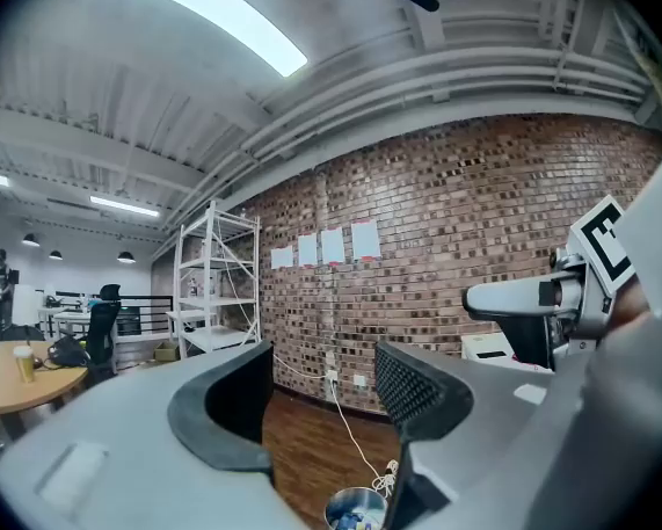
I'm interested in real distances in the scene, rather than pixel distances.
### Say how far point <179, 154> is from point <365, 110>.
252 cm

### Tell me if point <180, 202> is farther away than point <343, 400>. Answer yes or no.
yes

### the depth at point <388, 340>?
119 cm

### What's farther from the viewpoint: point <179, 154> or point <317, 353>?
point <179, 154>

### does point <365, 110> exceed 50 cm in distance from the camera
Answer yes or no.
yes

